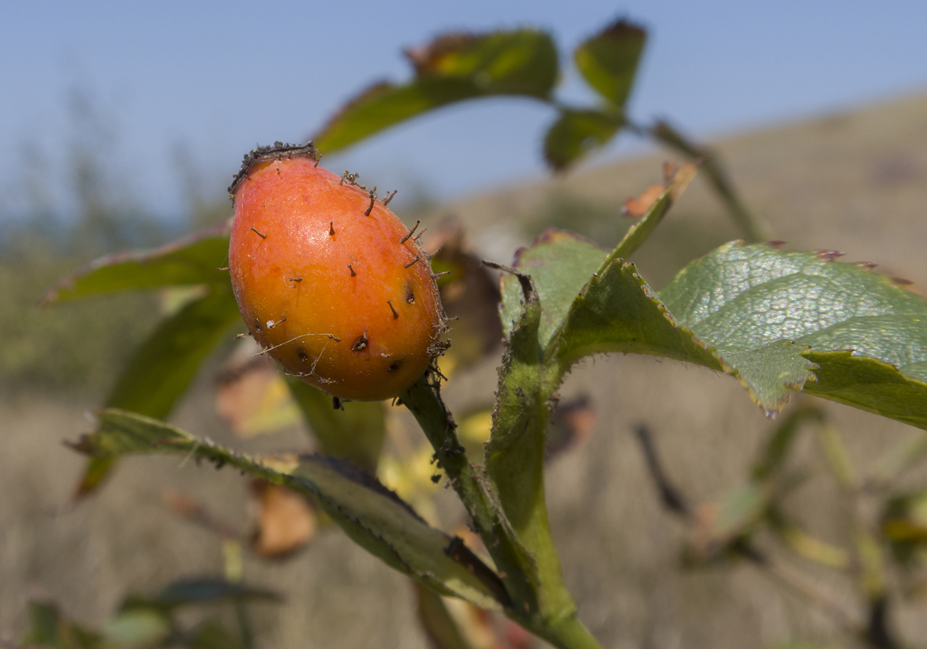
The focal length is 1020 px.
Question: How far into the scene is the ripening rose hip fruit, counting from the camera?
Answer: Measured from the camera, the ripening rose hip fruit is 2.4 inches away.

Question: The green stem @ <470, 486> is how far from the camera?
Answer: The green stem @ <470, 486> has a depth from the camera of 2.7 inches.

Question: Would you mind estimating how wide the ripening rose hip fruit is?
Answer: In reality, the ripening rose hip fruit is 0.5 inches wide.

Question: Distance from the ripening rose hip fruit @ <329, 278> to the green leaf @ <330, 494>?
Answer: The 3D distance between the green leaf @ <330, 494> and the ripening rose hip fruit @ <329, 278> comes to 0.7 inches.

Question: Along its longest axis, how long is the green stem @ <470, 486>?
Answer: The maximum extent of the green stem @ <470, 486> is roughly 0.7 inches.

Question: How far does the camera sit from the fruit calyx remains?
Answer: From where the picture was taken, the fruit calyx remains is about 2.7 inches away.

